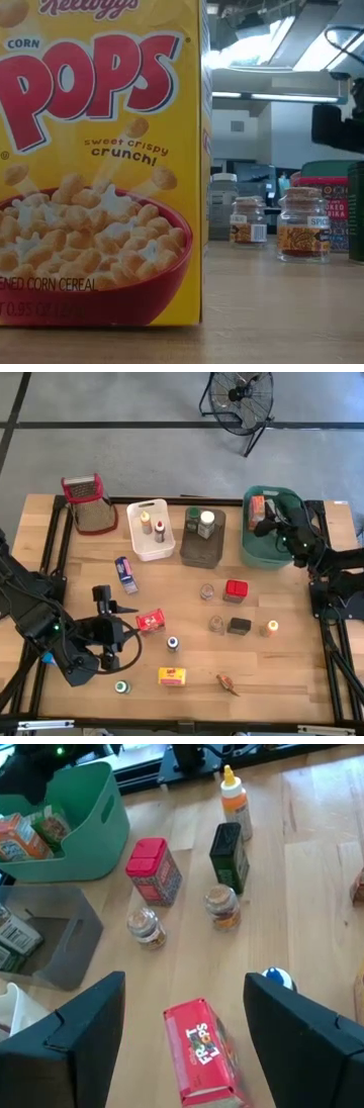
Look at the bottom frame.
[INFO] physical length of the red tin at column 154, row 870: 10.3 centimeters
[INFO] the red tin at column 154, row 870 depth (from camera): 43.5 centimeters
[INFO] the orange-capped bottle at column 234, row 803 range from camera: 45.1 centimeters
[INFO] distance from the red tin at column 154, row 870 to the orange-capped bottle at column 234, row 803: 14.8 centimeters
